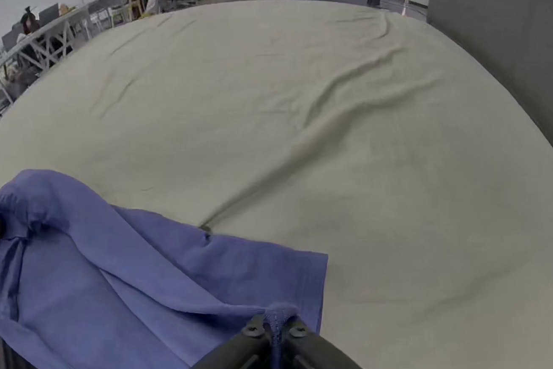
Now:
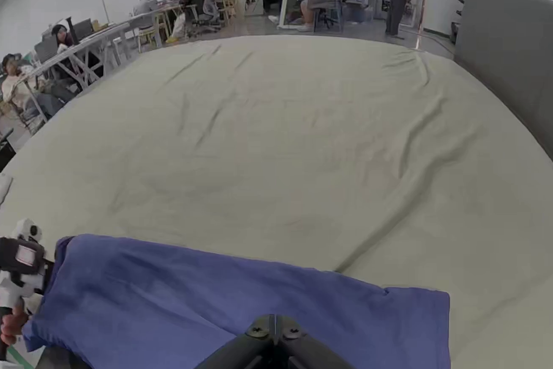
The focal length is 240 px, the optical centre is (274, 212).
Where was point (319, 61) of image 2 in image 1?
[260, 20]
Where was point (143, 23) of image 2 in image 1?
[114, 2]
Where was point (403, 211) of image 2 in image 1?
[294, 166]
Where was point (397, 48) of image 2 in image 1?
[362, 7]
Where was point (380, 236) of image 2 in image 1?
[251, 197]
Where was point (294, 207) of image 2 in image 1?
[162, 168]
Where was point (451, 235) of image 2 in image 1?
[364, 197]
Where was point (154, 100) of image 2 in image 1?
[88, 77]
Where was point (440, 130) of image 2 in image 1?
[382, 78]
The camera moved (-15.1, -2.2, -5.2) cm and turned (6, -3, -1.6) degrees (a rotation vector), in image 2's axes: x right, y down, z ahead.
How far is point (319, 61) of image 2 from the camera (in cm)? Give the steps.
In image 1: (260, 20)
Lens distortion: too large to triangulate
Estimated depth ~ 73.4 cm
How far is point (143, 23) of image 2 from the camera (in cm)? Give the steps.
In image 1: (114, 2)
Lens distortion: too large to triangulate
Estimated depth ~ 187.2 cm
